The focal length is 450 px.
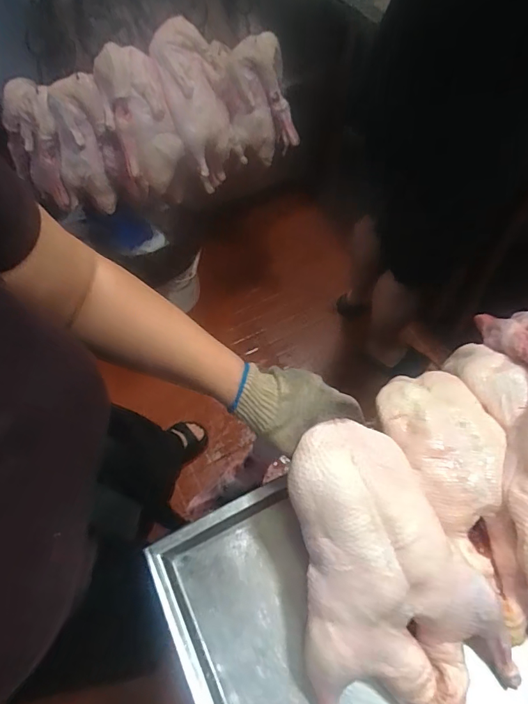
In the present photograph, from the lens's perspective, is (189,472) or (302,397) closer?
(302,397)

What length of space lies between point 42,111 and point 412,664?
1.282 metres

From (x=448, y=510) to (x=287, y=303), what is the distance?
4.445 feet

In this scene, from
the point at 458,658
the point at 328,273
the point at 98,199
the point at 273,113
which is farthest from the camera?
the point at 328,273

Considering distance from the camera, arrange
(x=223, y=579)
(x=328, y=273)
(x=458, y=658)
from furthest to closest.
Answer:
1. (x=328, y=273)
2. (x=223, y=579)
3. (x=458, y=658)

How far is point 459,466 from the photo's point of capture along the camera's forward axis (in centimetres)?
51.5

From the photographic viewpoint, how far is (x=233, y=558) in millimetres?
554

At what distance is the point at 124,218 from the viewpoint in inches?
53.34

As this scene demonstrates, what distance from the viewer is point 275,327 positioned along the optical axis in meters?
1.827

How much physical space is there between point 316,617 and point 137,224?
49.12 inches

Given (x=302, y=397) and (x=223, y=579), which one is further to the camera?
(x=223, y=579)

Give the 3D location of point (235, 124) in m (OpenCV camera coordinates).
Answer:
(-0.085, -0.676, 1.338)

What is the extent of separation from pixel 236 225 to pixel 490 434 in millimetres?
1481

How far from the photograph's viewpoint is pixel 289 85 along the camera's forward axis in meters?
1.488

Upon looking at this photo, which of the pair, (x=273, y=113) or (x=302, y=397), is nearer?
(x=302, y=397)

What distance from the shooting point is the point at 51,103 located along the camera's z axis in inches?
41.46

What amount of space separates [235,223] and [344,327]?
61.2 cm

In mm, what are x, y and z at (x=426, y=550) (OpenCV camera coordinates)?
(158, 194, 438)

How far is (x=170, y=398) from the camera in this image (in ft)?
4.769

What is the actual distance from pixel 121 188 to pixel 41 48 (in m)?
0.380

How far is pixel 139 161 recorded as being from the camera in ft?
3.573

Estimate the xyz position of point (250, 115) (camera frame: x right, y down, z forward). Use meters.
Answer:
(-0.041, -0.703, 1.336)

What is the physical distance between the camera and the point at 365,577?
433 millimetres
